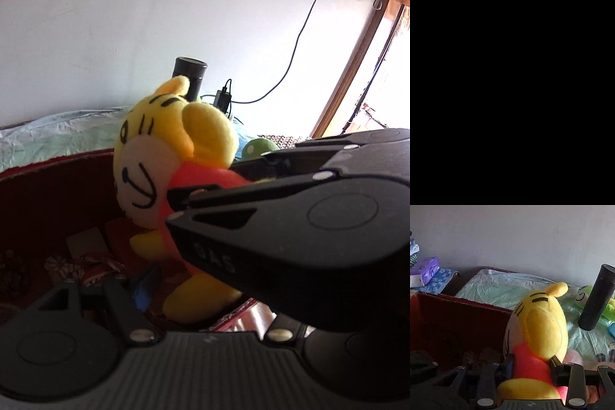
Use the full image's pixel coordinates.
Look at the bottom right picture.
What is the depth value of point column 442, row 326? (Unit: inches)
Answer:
~13.0 inches
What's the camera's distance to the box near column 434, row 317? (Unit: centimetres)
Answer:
~31.8 centimetres
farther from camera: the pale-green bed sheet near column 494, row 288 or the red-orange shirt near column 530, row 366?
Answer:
the pale-green bed sheet
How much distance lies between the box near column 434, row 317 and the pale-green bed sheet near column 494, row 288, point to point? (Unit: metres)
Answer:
~0.283 metres
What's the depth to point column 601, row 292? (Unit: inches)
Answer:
~14.5 inches
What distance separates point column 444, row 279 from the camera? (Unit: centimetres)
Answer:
~60.1 centimetres
